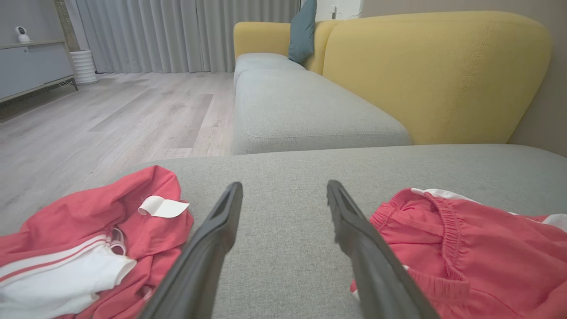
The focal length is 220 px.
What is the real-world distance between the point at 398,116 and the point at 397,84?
0.393 feet

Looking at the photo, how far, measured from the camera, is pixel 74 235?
209mm

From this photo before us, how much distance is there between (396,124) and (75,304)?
816 mm

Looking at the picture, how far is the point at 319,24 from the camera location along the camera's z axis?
1.67 meters

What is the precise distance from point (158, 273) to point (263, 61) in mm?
1933

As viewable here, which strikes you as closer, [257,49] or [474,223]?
[474,223]

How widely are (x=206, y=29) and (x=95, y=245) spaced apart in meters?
3.80

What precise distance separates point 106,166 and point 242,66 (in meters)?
1.22

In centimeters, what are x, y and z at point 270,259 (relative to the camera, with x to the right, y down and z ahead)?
(-1.4, 9.7, 23.2)

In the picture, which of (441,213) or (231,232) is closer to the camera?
(231,232)

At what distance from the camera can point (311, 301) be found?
197 mm

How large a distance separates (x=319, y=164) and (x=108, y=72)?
4177mm

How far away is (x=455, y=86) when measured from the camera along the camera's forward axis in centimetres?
59.2

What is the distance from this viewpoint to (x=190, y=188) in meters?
0.34

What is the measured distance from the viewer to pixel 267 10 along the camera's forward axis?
10.531 feet

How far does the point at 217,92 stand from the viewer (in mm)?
2359

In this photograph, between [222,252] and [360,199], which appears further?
[360,199]

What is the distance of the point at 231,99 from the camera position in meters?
2.13

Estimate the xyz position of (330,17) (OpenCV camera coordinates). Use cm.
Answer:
(46.7, -150.9, 212.5)

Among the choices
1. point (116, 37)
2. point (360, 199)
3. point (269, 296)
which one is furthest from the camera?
point (116, 37)

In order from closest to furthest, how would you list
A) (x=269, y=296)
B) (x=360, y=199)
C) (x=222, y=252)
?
(x=222, y=252) → (x=269, y=296) → (x=360, y=199)

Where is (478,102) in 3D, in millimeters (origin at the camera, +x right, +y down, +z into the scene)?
(546, -187, 587)

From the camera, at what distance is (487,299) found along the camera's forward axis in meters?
0.18
